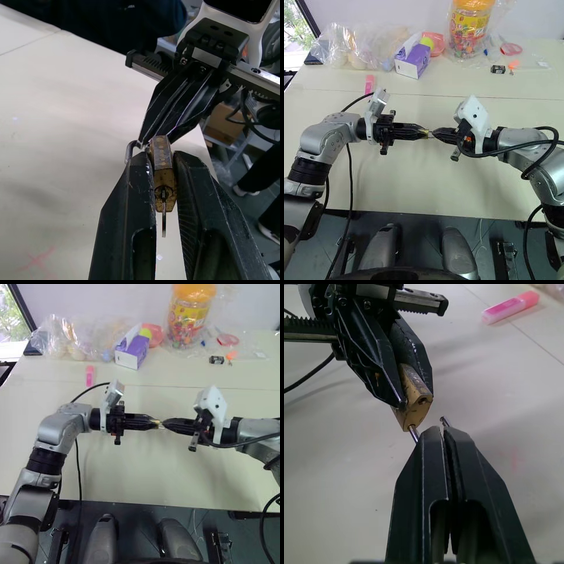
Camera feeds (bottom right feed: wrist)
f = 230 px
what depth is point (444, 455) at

0.074 m

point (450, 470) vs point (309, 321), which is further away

Point (309, 321)

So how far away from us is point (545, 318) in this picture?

0.370 m

